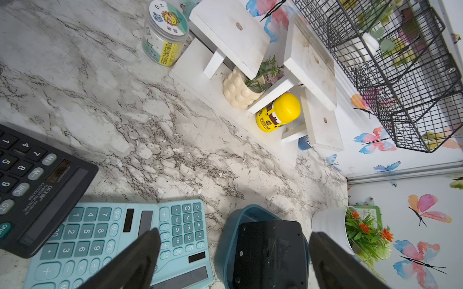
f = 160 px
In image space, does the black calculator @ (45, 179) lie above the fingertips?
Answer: yes
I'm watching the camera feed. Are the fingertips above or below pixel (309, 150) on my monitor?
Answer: below
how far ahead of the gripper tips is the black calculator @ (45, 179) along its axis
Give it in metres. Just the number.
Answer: 0.120
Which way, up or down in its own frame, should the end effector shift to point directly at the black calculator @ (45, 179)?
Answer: down
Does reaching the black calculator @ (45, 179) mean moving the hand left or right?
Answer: left
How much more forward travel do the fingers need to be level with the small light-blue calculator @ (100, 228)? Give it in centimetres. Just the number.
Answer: 10.4
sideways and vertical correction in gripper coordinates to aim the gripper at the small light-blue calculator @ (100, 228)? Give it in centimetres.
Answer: left by 20.0 and down by 12.3
